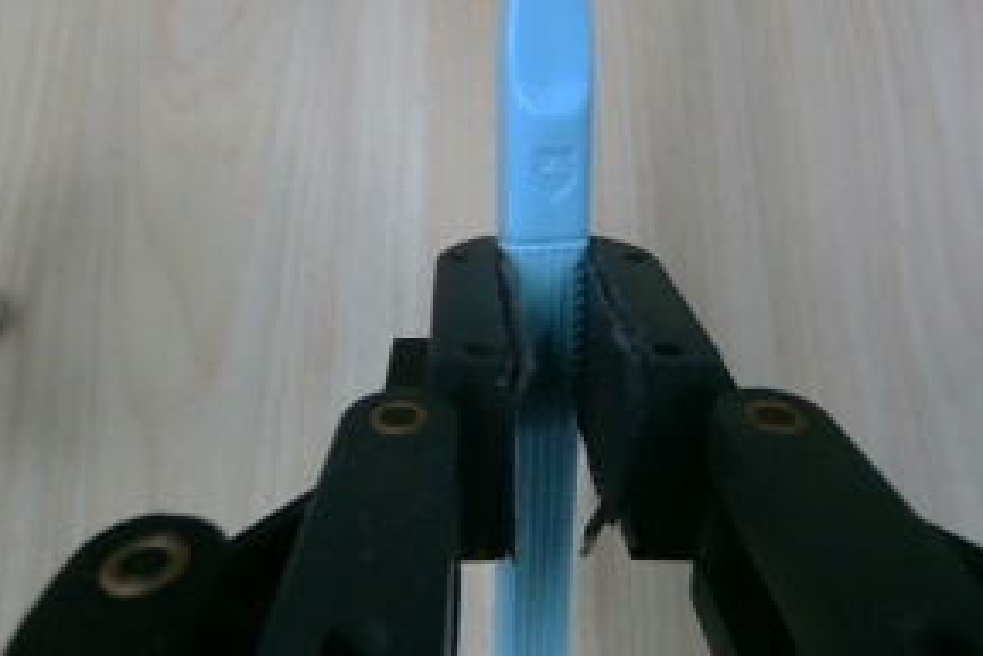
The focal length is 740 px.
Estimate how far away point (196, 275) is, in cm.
18.7
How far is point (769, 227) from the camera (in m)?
0.172
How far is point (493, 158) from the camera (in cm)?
18.5
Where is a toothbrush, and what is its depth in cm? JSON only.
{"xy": [544, 193], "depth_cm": 9.6}
